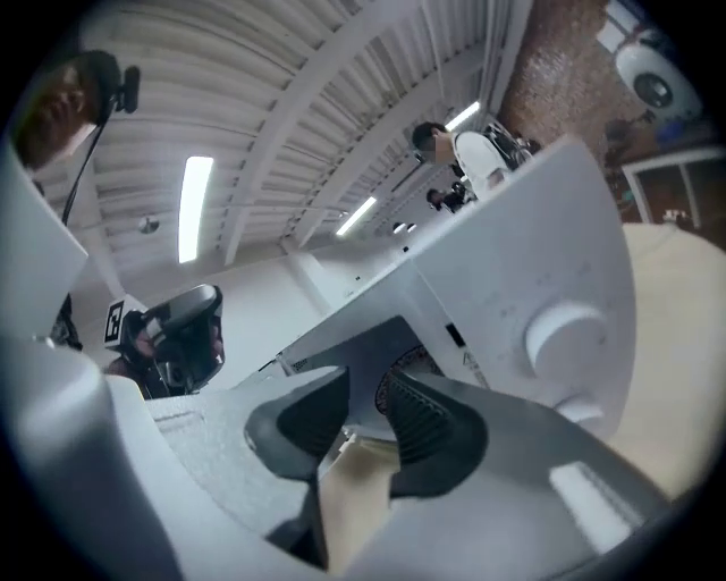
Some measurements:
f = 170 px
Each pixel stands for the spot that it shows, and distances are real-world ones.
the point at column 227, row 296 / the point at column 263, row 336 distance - 804 millimeters
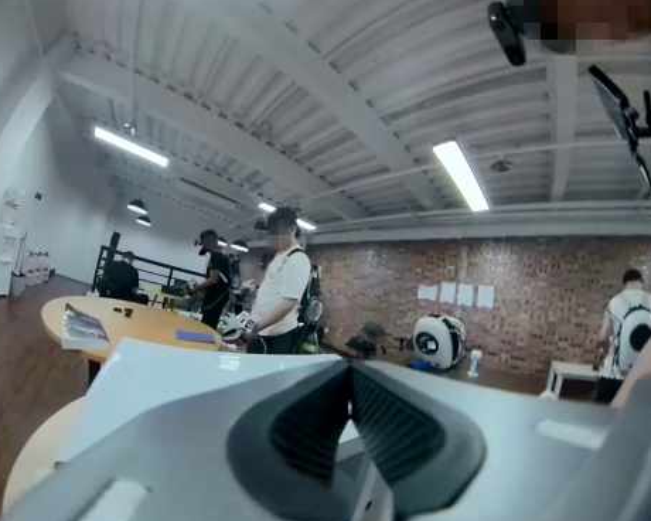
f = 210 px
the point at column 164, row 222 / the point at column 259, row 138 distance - 3057 millimeters
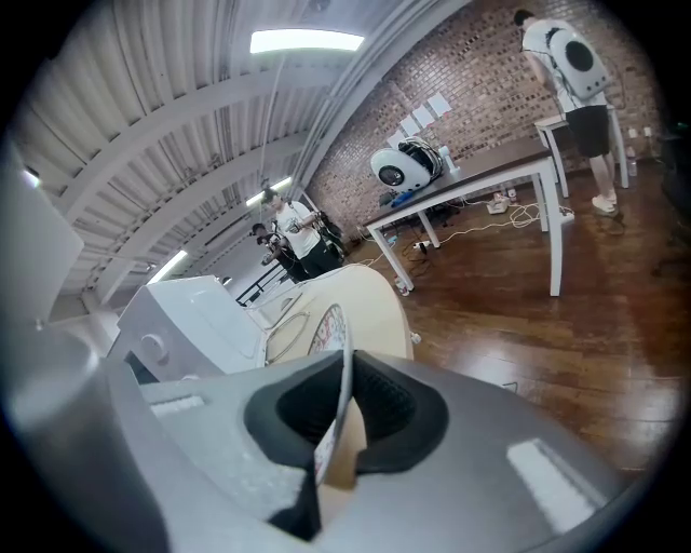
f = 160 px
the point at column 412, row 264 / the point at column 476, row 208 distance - 1140 millimeters
